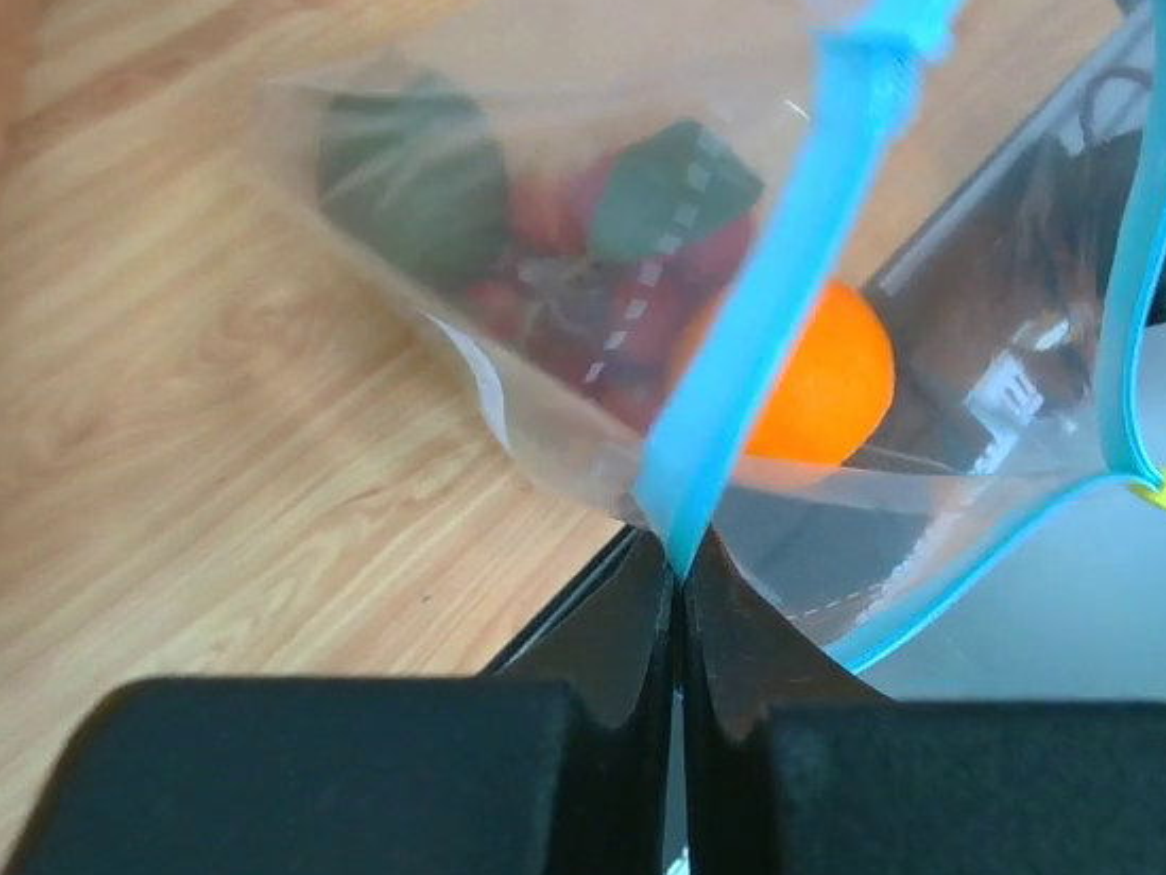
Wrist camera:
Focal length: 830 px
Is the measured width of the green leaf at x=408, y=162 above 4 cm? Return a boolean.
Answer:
True
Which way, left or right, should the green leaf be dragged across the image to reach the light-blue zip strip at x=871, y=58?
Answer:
Right
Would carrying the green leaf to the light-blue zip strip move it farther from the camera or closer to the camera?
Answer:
Closer
